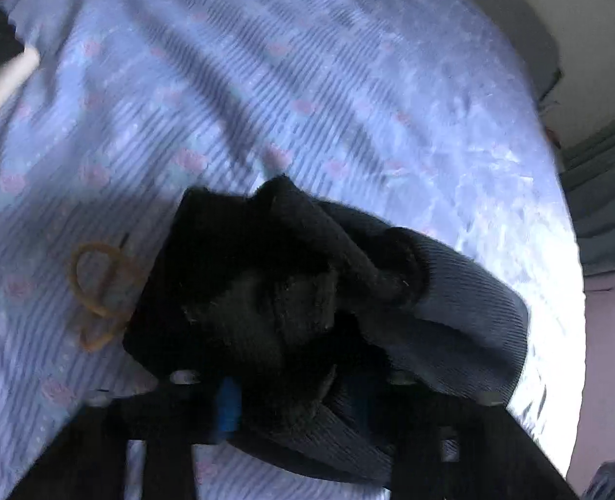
> Compared with the pants seen at x=296, y=295, is point x=112, y=140 closer to the camera? Yes or no?
No.
> Which is the more distant of point x=452, y=287 and point x=136, y=293?
It would be point x=136, y=293.
> How far is the pants seen at x=296, y=295 from point x=112, y=140? Report lengths in centimeters.
They're about 16.6cm apart.
> Report the depth value at point x=114, y=67. Report lengths in centimeters.
It's 17.6cm away.
> Point x=215, y=6 vs point x=283, y=210, which is nearer the lens?
I'd say point x=283, y=210.
